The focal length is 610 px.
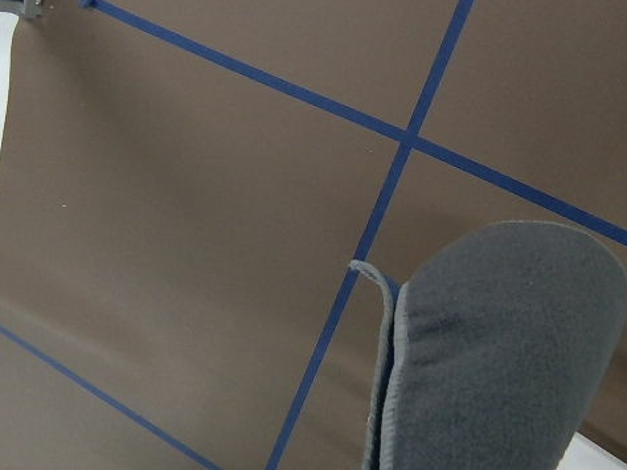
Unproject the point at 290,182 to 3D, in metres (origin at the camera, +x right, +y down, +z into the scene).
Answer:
(-0.020, -0.046, 0.527)

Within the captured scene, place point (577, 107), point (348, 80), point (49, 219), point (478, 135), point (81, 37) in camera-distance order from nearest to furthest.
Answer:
point (577, 107), point (478, 135), point (348, 80), point (81, 37), point (49, 219)

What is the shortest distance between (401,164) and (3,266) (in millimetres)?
480

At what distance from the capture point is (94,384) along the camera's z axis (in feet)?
2.251

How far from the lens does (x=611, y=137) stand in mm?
420

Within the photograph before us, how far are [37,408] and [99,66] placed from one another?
417mm

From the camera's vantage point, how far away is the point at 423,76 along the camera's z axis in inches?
18.11

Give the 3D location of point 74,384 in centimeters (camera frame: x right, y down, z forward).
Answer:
(-27.0, 16.9, 69.9)

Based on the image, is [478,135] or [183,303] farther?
[183,303]

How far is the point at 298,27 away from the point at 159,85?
0.147m

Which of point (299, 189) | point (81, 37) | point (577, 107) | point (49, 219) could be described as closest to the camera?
point (577, 107)

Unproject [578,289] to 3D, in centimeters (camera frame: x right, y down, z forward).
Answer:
(9.5, 1.9, 21.8)

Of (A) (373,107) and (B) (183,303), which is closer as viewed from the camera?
(A) (373,107)

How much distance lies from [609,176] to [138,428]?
53.4cm

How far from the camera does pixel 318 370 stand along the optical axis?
563 millimetres

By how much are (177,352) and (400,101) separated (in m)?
0.340

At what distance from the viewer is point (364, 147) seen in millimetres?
492

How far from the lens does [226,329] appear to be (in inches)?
23.36

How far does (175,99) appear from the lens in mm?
553

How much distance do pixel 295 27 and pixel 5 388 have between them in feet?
1.856

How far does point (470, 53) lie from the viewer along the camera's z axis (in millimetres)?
443

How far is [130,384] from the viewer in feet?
2.176
